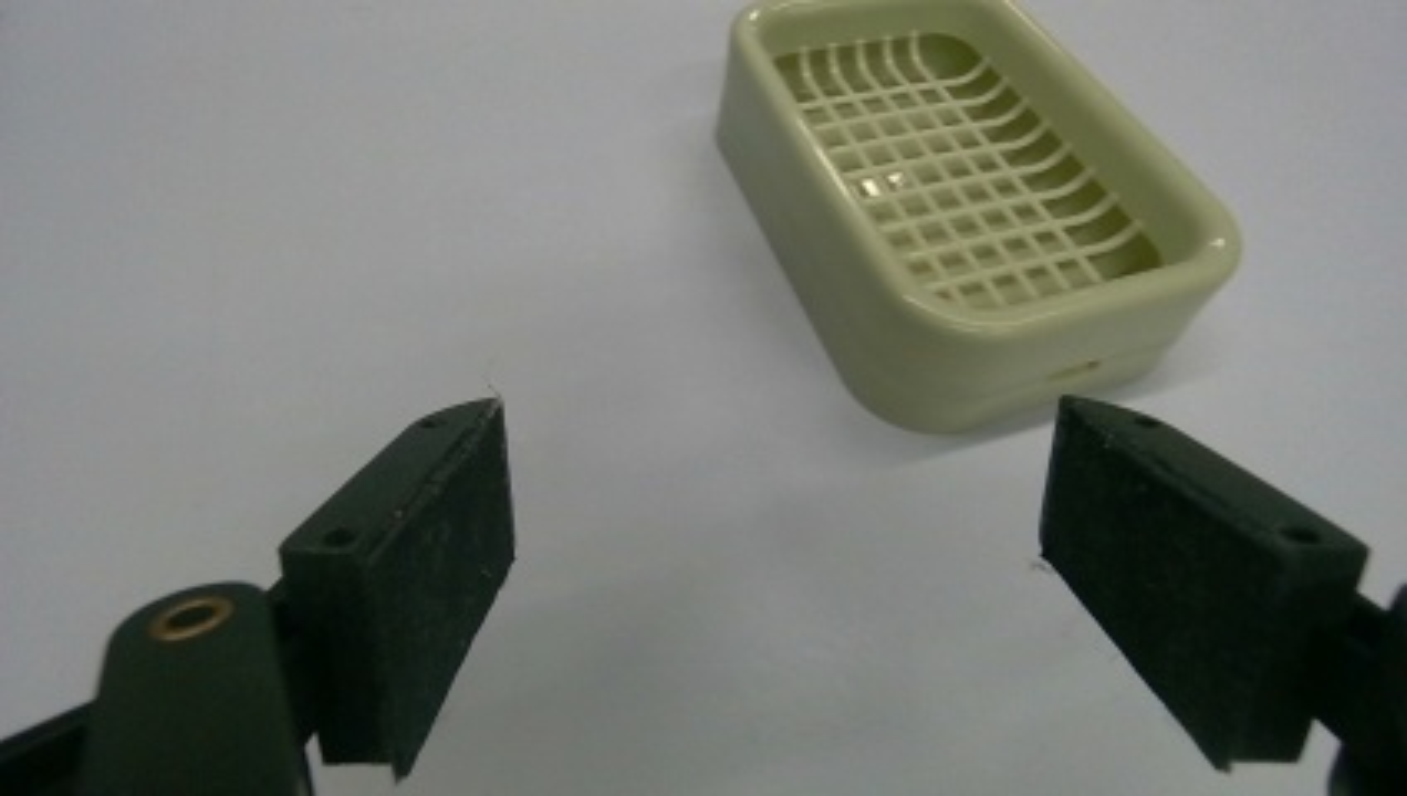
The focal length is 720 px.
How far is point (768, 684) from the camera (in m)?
0.13
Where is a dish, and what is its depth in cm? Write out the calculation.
Location: (970, 200)
Edge pixels: (788, 273), (1116, 100)
Size in the image = √((1116 − 788)² + (273 − 100)²) = 371 px
Real size ≈ 9.3 cm
Depth = focal length × real size / size in the image = 720 × 9.3 / 371 = 18.0 cm
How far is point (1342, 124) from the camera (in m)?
0.23
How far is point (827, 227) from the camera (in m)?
0.16
